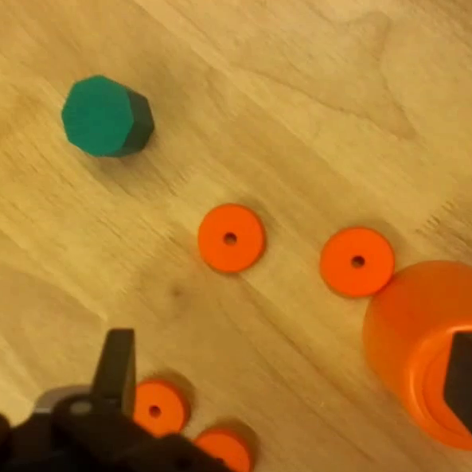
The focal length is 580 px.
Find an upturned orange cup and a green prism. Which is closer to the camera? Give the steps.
Upturned orange cup: pixel (420, 343), depth ≈ 23.6 cm
Green prism: pixel (98, 115), depth ≈ 29.2 cm
Comparison: 23.6 < 29.2
Answer: upturned orange cup
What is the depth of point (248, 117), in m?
0.31
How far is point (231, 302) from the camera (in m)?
0.33
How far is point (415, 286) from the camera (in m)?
0.28
